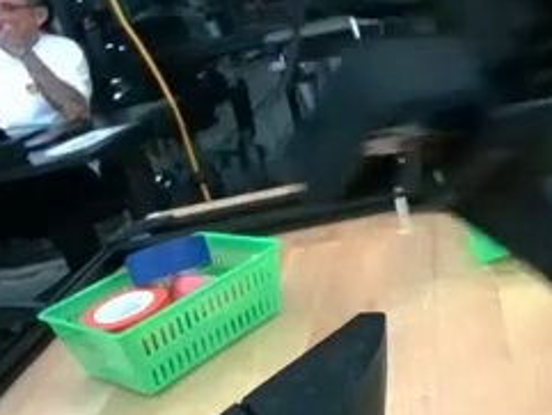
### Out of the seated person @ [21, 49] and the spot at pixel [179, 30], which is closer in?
the seated person @ [21, 49]

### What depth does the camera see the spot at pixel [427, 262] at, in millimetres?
~628 mm

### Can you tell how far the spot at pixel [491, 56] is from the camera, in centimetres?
~21 cm

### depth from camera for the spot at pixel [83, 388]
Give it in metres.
~0.59 m

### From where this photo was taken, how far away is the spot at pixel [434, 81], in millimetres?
~196 mm

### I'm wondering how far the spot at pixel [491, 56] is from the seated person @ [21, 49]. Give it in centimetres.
~255 cm

